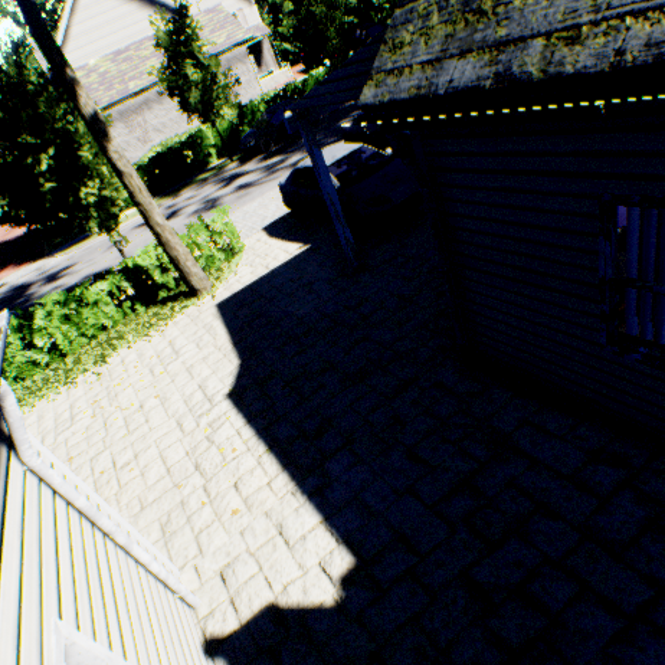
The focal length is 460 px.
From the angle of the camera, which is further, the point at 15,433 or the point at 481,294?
the point at 481,294

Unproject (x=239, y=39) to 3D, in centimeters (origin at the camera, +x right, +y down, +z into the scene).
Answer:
(-590, -1827, 3108)

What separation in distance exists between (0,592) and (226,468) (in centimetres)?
421

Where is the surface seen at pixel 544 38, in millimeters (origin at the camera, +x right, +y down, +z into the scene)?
(1489, -2037, 3487)

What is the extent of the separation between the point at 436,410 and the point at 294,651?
324 cm

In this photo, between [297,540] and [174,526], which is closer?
[297,540]

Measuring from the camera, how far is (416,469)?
5.32 m

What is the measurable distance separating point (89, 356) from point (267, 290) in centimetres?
495

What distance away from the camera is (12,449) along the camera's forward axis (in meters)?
3.58

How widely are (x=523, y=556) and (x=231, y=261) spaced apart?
11.4 metres

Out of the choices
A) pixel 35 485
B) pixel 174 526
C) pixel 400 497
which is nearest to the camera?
pixel 35 485

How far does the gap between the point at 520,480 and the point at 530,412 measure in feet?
3.22

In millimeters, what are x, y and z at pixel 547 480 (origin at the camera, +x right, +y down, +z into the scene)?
(2215, 1541, 4645)

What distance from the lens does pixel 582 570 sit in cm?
384

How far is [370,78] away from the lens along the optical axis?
5.23m

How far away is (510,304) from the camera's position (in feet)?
17.5

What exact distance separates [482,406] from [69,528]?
463cm

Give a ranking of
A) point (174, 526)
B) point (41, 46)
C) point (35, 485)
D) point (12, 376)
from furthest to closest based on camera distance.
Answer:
point (12, 376) → point (41, 46) → point (174, 526) → point (35, 485)

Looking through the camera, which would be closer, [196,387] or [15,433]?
[15,433]

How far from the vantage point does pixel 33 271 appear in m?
23.5

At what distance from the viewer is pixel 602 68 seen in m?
3.05

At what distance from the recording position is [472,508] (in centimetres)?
466

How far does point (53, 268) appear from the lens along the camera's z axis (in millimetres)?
22365
